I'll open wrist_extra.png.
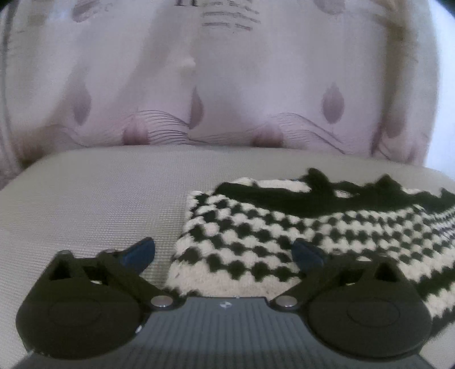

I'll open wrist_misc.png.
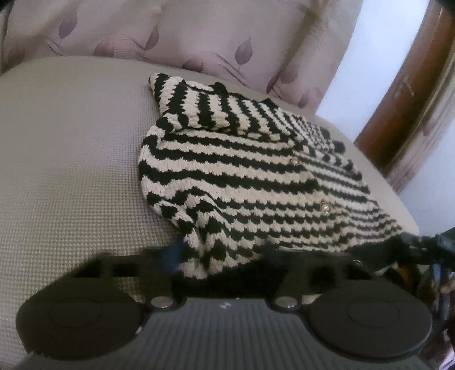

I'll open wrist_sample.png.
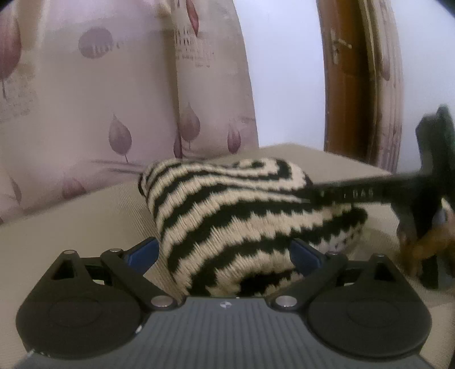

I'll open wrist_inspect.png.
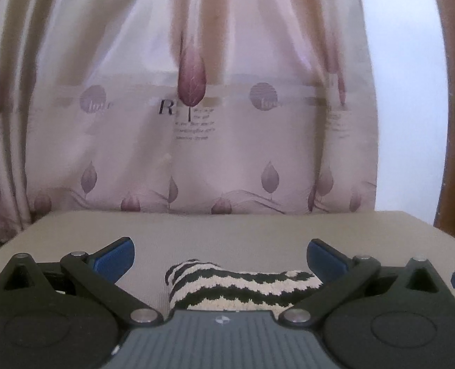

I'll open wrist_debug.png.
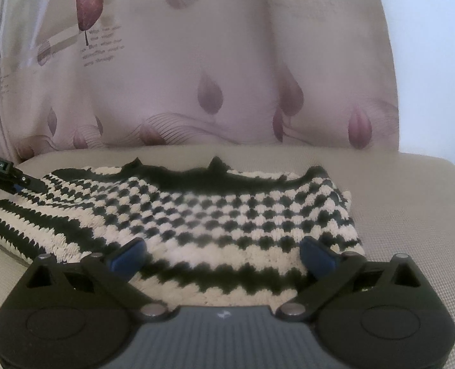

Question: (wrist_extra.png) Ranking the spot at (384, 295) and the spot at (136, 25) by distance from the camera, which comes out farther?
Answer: The spot at (136, 25)

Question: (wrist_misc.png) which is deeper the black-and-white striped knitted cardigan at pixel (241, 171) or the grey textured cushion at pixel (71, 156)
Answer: The black-and-white striped knitted cardigan

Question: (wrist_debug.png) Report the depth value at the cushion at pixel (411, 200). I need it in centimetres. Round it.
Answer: Approximately 25 centimeters

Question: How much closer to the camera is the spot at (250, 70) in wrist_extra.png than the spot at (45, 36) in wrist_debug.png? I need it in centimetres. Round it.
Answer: 12 centimeters

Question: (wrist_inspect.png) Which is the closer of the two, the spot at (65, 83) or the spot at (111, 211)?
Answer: The spot at (65, 83)

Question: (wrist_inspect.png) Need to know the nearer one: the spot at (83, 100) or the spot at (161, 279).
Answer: The spot at (161, 279)

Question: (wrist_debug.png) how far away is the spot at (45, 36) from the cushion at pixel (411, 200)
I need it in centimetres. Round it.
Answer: Approximately 90 centimeters

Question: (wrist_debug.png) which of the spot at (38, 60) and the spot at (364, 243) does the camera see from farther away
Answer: The spot at (38, 60)

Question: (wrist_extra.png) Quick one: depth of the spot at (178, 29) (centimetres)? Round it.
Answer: Approximately 27 centimeters

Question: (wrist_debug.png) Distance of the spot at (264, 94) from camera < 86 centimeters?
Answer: Yep

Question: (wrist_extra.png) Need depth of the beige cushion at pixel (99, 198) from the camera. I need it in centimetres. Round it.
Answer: Approximately 24 centimeters

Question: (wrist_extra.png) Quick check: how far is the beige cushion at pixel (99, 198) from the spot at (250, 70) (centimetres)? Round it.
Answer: Approximately 30 centimeters

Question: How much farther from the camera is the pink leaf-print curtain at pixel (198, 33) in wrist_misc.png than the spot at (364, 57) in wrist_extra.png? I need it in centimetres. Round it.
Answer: 14 centimeters

